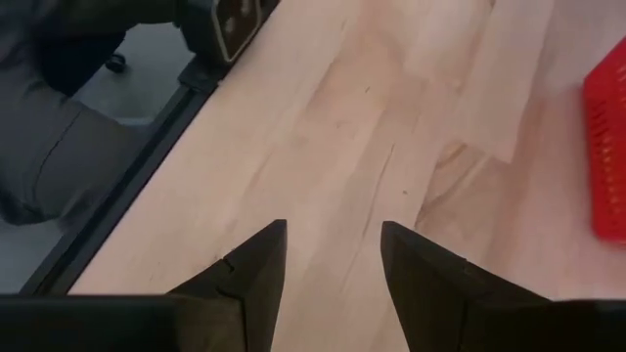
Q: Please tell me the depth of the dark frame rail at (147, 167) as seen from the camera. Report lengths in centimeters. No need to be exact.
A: around 18 cm
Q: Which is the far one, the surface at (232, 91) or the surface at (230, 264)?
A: the surface at (232, 91)
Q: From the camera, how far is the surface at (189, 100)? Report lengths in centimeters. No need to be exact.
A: around 20 cm
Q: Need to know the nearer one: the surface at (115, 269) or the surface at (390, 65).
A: the surface at (115, 269)
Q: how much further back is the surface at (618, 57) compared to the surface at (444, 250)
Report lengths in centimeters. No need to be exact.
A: around 12 cm
